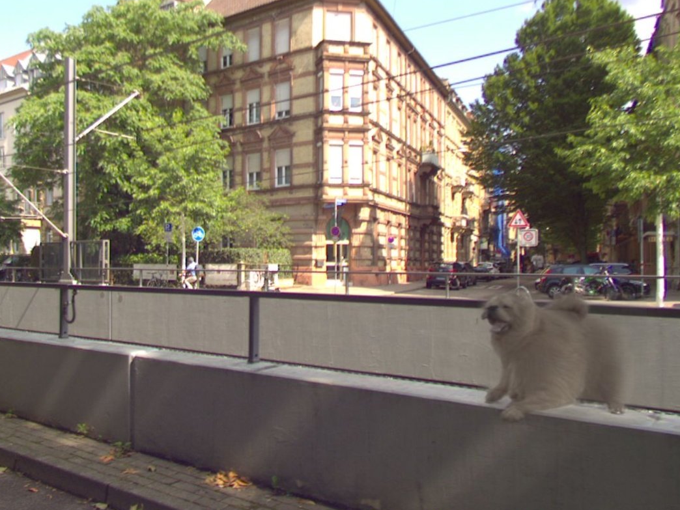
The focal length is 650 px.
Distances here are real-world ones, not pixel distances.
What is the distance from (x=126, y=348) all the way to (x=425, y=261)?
37883 mm

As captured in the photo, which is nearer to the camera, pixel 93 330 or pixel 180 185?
pixel 93 330

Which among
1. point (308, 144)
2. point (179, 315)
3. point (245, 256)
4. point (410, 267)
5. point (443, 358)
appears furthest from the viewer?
point (410, 267)

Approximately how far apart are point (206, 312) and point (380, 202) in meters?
26.1

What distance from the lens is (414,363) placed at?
469 inches

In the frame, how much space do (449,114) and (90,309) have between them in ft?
163

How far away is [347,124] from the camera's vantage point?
35.2 meters

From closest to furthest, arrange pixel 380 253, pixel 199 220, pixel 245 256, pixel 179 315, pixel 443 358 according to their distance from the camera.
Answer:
1. pixel 443 358
2. pixel 179 315
3. pixel 199 220
4. pixel 245 256
5. pixel 380 253

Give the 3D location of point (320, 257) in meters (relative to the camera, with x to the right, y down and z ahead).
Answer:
(-1.13, 0.13, 35.81)

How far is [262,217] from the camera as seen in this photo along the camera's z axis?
123ft

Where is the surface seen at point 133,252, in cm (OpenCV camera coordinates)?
(-1219, -14, 3715)

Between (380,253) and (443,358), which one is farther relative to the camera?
(380,253)

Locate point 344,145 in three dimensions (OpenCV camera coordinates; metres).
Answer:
(0.13, -5.68, 35.18)

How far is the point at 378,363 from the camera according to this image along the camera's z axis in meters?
12.3

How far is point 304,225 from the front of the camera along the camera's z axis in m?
35.9

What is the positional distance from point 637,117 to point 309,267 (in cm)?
1992

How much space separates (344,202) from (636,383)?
25648 millimetres

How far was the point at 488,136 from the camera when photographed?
43813 millimetres

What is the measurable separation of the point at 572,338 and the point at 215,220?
19.2 metres

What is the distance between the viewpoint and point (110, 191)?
3269 centimetres

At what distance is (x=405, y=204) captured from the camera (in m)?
45.5

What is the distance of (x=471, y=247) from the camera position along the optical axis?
73.9 metres

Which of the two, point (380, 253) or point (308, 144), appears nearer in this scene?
point (308, 144)
